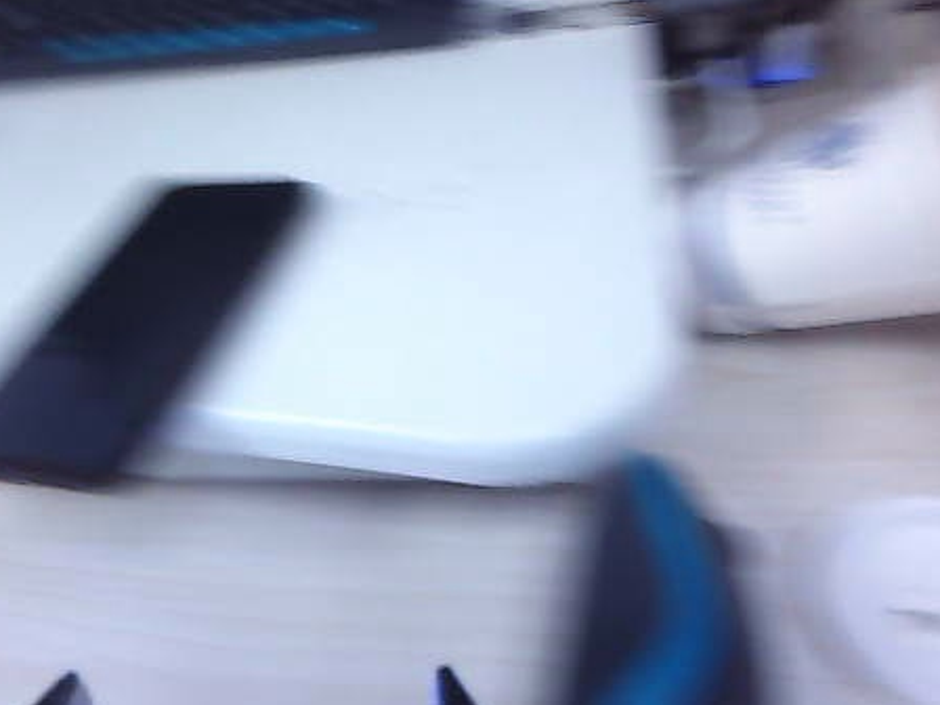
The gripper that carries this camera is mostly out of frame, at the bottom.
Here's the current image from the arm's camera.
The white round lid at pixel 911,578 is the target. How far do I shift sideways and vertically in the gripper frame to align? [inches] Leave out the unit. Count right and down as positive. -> 6, 4
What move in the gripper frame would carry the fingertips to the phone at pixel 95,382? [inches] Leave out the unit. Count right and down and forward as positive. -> -3, 4, 7
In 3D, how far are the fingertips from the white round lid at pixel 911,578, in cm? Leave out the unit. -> 23
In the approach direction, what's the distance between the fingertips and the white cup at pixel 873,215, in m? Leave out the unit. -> 0.20
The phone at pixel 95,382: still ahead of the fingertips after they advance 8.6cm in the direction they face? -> Yes
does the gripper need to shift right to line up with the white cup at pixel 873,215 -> Yes
